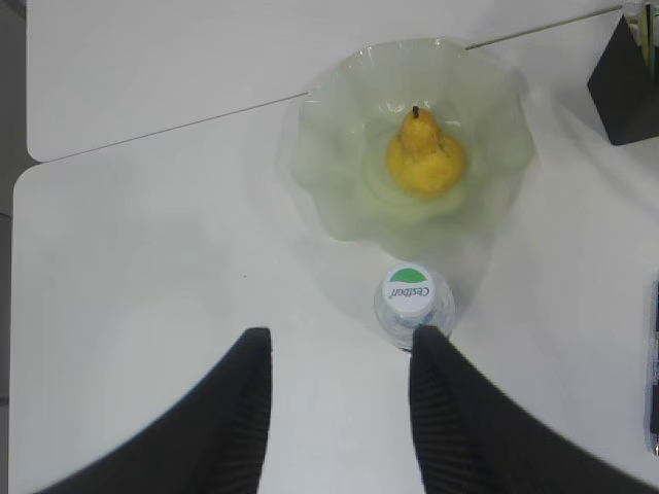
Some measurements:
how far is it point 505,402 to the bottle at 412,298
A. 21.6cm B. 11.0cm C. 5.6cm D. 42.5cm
A
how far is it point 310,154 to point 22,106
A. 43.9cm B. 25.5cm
A
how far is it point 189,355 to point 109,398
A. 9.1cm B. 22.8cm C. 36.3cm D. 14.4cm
A
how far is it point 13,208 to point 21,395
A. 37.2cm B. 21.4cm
B
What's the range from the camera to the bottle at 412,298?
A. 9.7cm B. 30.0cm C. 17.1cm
B
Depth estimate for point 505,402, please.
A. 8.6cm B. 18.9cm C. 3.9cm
A
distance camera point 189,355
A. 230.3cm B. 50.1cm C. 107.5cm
B
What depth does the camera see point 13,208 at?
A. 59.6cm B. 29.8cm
A
